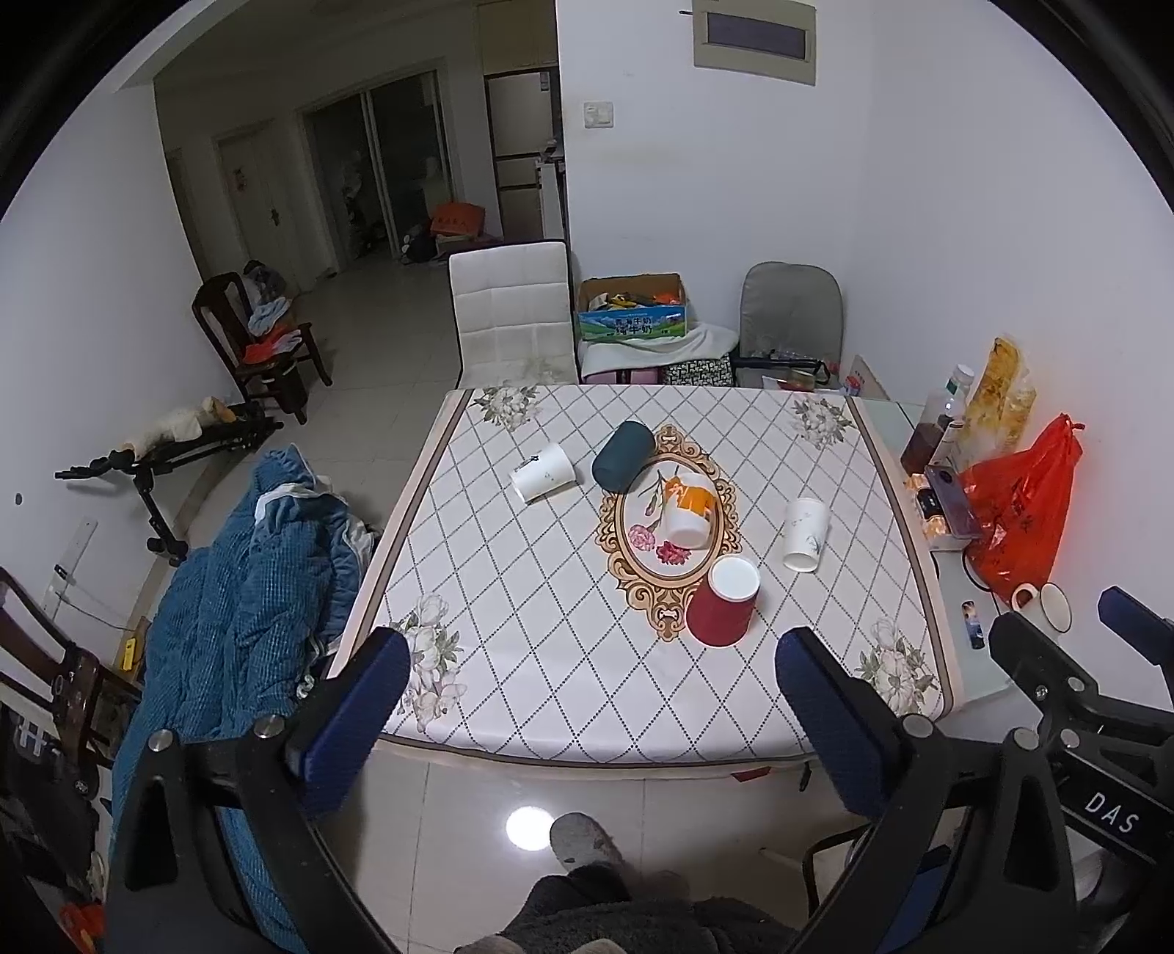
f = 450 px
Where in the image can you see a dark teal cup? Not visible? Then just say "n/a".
(622, 456)
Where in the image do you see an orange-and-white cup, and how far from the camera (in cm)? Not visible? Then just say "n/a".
(687, 507), 61.2cm
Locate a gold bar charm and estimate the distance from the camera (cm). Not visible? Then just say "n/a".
n/a
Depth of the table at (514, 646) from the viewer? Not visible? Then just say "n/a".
About 55.6cm.
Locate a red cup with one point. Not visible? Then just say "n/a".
(723, 602)
